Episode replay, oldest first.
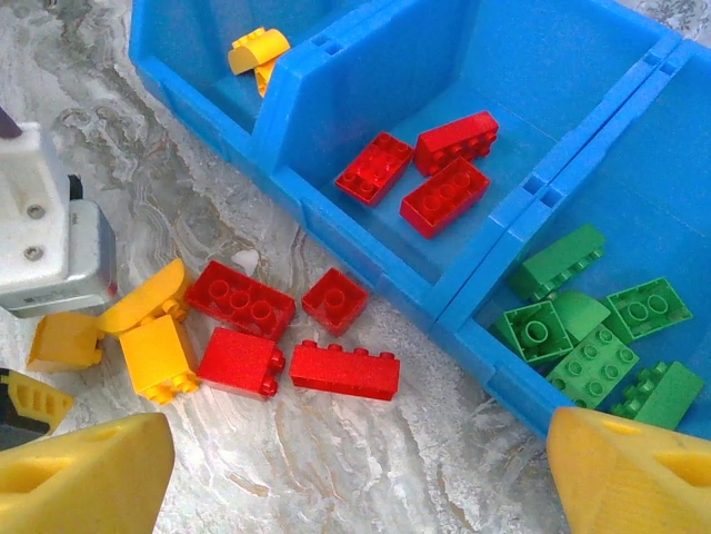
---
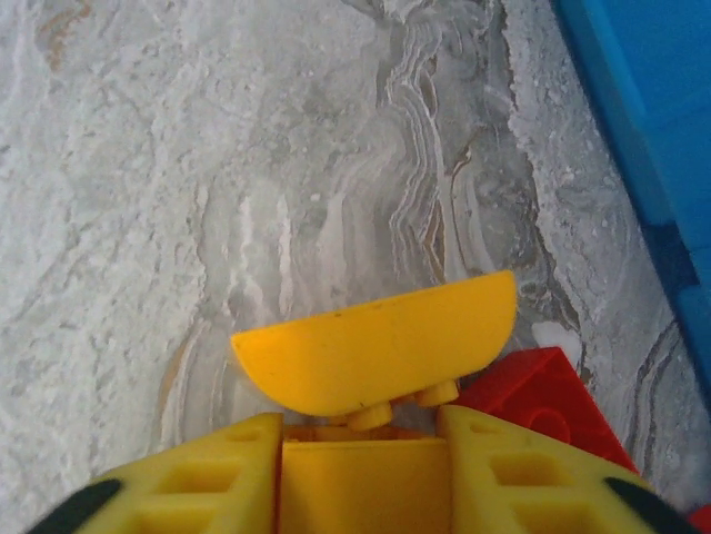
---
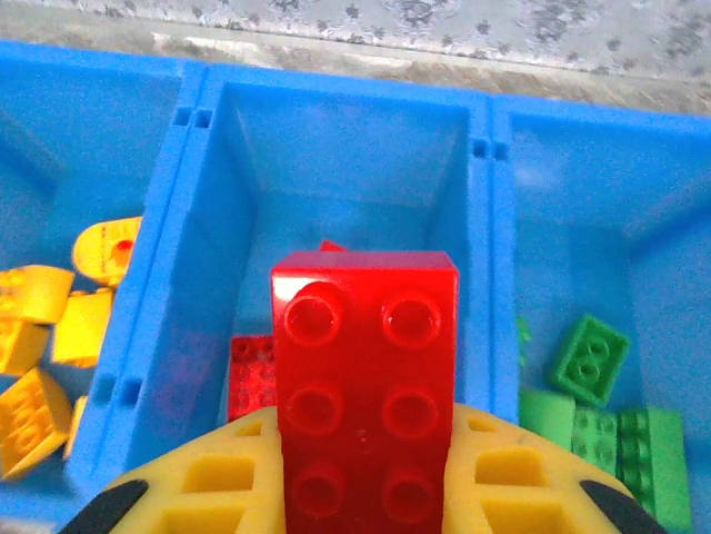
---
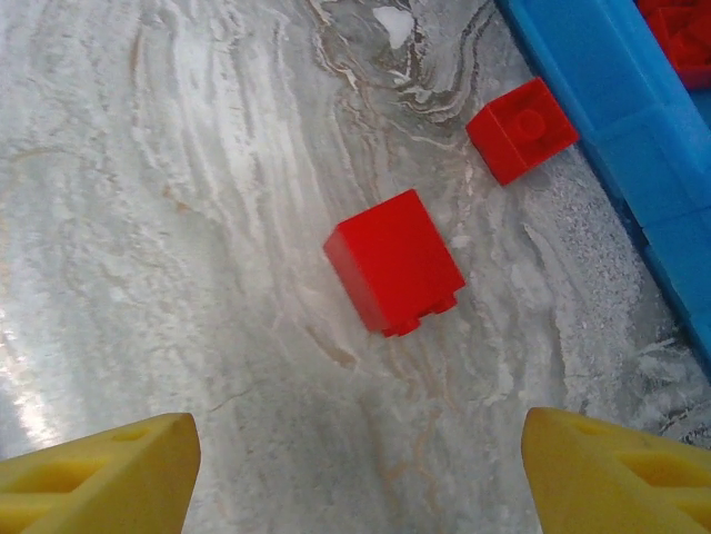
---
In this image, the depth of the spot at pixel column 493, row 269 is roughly 18.7 cm.
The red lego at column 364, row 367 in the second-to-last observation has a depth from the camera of 7.5 cm.
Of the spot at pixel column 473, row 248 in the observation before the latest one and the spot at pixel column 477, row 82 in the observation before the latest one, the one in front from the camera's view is the spot at pixel column 473, row 248 in the observation before the latest one.
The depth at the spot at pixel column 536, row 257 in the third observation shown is 31.7 cm.
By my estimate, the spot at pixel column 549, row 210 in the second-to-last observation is 31.1 cm from the camera.
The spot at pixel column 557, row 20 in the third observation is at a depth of 36.5 cm.
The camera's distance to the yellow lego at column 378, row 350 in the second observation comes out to 7.7 cm.
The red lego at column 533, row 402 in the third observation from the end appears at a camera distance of 10.7 cm.
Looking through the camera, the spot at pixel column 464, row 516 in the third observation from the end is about 7.2 cm away.
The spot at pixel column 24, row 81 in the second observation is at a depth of 10.6 cm.
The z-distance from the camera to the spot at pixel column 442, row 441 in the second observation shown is 8.1 cm.
